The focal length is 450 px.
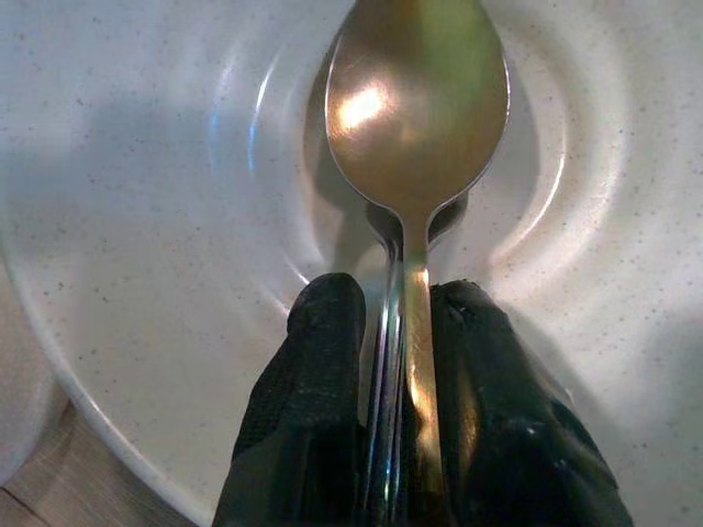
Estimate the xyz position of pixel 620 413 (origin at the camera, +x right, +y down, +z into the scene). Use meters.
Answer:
(0.061, 0.034, 0.101)

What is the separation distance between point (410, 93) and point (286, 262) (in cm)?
5.5

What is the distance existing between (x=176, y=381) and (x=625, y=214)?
116mm

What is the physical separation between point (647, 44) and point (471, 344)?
0.092 metres

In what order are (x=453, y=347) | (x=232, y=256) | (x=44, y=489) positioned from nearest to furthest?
(x=453, y=347) < (x=232, y=256) < (x=44, y=489)

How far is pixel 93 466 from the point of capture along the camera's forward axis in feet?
0.591

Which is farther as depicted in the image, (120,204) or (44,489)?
(44,489)

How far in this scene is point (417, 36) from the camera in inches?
4.06

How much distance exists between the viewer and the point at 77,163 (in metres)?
0.107

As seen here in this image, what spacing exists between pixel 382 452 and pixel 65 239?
0.285 feet

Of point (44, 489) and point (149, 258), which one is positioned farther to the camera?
point (44, 489)

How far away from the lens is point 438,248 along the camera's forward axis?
122 millimetres

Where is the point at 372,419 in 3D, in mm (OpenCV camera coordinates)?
(3, 27, 78)

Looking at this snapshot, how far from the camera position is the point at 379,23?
0.341ft

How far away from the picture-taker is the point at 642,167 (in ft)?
0.361

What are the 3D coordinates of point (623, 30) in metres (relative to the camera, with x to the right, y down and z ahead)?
(0.067, -0.058, 0.109)

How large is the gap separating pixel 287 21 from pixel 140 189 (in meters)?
0.058

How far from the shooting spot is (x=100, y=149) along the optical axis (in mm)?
110

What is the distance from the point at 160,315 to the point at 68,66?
0.063 meters

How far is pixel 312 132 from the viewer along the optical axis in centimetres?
12.5

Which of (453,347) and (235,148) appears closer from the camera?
(453,347)

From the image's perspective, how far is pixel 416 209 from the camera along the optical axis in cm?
10.1

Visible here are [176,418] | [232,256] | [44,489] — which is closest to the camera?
[176,418]
